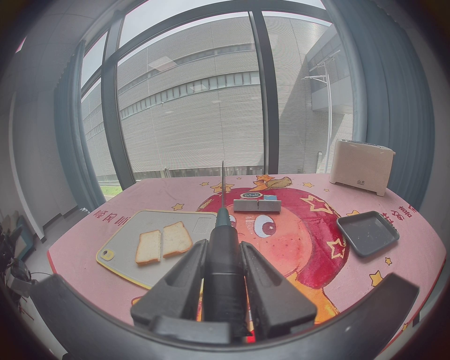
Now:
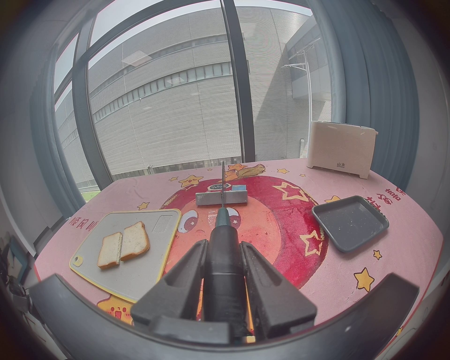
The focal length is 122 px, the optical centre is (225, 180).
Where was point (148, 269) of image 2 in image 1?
hidden
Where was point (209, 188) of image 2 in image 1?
[242, 195]
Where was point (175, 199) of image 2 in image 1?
[210, 203]
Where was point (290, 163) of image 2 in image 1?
[314, 178]
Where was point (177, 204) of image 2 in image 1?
[213, 208]
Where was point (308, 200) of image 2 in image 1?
[332, 212]
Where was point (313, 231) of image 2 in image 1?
[338, 239]
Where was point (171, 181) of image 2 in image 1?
[203, 186]
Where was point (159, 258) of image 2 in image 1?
hidden
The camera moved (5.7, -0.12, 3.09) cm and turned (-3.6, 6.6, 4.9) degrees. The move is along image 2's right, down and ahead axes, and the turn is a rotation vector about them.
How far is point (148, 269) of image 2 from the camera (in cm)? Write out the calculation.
Same point in image 1: hidden, so can't triangulate
Depth ≈ 13.8 cm
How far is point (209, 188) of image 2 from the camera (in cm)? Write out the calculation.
Same point in image 1: (242, 195)
Lens distortion: small
Corrected for the turn = (242, 195) rotated by (3.6, -6.6, -4.9) degrees = (229, 186)
Shift in x = 229 - 209 = 20 px
Pixels from centre = 229 - 225 = 4 px
Depth = (focal length * move right - pixels from centre * move ahead) / shift = (122 * 5.7 - 4 * 3.09) / 20 = (695.4 - 12.36) / 20 = 683.04 / 20 = 34.2 cm
